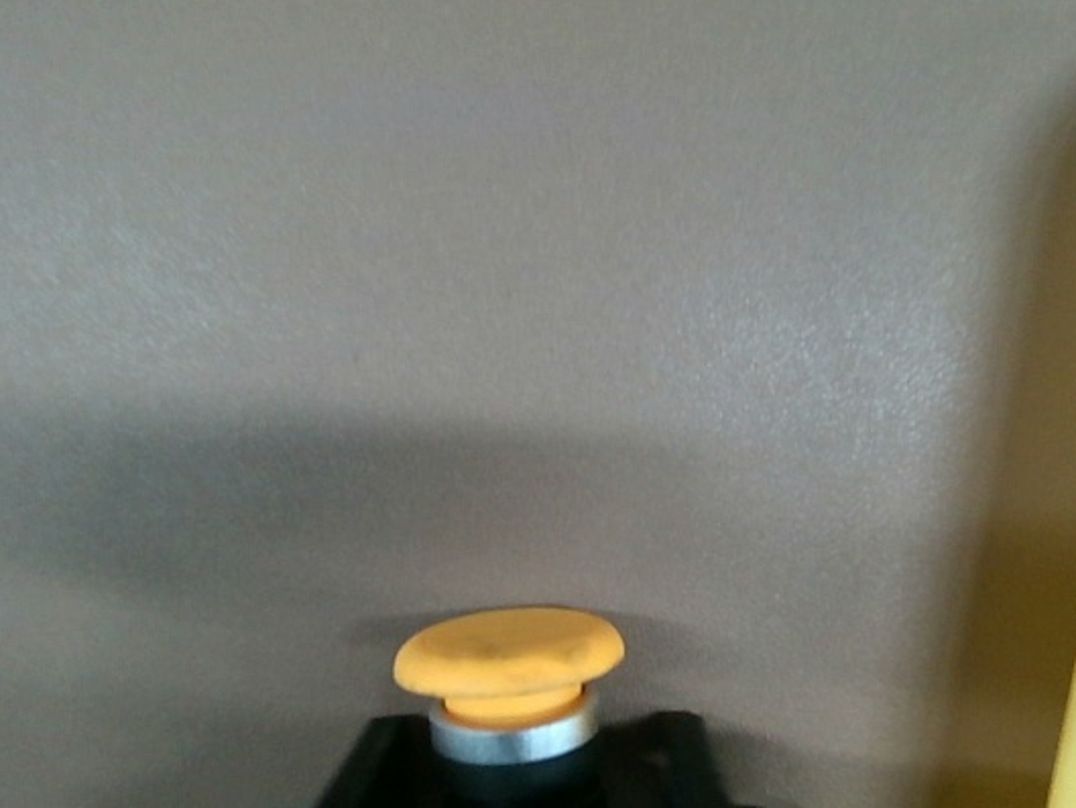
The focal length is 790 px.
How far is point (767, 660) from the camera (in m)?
0.151
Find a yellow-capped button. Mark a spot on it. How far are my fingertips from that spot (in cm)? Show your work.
Where the fingertips would meet: pixel (536, 754), depth ≈ 16.4 cm
Yellow-capped button: pixel (505, 668), depth ≈ 12.0 cm
Forward = object depth − fingertip depth = 12.0 − 16.4 = -4.4 cm
Right of the fingertips ≈ -0.2 cm
Down from the fingertips ≈ -2.9 cm
Total distance = √(forward² + right² + down²) = √((-4.4)² + (-0.2)² + (-2.9)²) = 5.3 cm
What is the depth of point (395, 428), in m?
0.151
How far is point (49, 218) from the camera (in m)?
0.150
